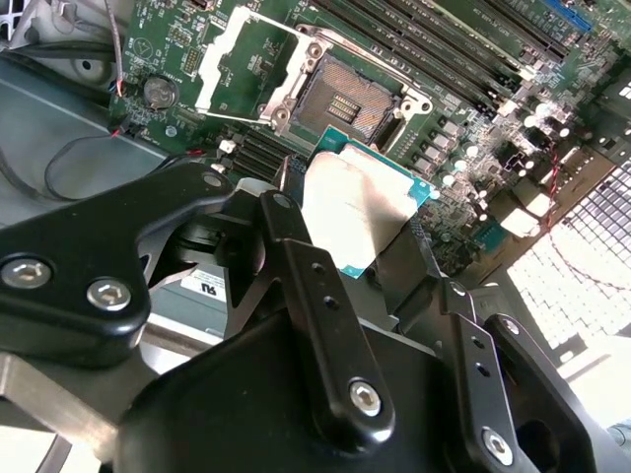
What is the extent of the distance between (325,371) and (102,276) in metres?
0.041

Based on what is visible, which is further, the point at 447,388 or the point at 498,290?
the point at 498,290

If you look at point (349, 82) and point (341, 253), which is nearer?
point (341, 253)

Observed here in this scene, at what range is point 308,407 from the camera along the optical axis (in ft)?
0.212

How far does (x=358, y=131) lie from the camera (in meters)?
0.271

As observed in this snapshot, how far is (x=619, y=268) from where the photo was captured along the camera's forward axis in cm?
21.9

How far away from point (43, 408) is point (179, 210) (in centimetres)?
4.6

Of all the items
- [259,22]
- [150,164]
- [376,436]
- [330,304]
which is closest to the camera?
[376,436]

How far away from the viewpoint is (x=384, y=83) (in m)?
0.254

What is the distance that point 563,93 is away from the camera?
255 mm

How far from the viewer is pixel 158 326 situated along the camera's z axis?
0.174 m

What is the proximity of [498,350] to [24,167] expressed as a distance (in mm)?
244

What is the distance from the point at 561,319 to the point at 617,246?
2.09 inches

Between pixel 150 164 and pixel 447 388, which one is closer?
pixel 447 388

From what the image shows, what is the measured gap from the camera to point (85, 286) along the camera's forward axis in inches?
2.47

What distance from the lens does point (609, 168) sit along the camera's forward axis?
0.250m

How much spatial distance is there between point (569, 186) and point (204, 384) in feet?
0.961

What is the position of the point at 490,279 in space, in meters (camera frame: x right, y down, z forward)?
(0.138, 0.035, 0.304)

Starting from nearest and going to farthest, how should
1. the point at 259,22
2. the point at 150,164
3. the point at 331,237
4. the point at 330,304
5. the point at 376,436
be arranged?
the point at 376,436
the point at 330,304
the point at 331,237
the point at 259,22
the point at 150,164

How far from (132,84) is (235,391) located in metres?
0.260

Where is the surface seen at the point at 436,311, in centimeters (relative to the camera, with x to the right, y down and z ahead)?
(3.6, 2.3, 11.6)

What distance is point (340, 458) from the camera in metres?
0.059

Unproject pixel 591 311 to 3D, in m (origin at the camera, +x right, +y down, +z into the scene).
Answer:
(0.159, 0.045, 0.222)
